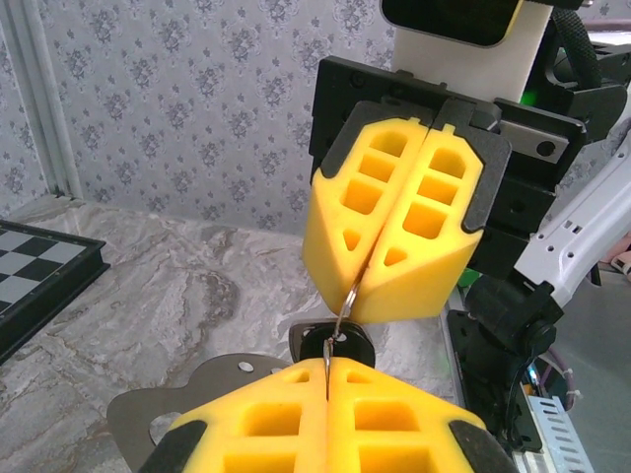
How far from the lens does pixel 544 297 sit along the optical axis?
375 mm

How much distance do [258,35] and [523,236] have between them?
58.4 cm

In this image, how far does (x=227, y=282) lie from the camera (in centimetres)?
56.7

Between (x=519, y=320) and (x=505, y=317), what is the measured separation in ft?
0.04

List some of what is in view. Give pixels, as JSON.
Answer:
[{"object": "keyring", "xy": [342, 317]}]

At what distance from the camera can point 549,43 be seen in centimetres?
20.6

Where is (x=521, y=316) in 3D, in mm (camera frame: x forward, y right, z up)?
(382, 200, -79)

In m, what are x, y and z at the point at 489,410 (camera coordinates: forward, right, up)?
(0.421, 0.186, -0.191)

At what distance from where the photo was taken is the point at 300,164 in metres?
0.71

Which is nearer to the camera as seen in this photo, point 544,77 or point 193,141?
point 544,77

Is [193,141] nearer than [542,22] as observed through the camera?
No

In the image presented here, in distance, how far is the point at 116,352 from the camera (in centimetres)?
44.2

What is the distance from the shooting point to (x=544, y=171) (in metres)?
0.15

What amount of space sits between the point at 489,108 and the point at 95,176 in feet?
2.72

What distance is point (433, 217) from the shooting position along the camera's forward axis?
110 millimetres

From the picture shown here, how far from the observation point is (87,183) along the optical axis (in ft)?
2.58

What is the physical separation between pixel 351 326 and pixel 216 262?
20.72 inches

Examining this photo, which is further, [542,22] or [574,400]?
[574,400]
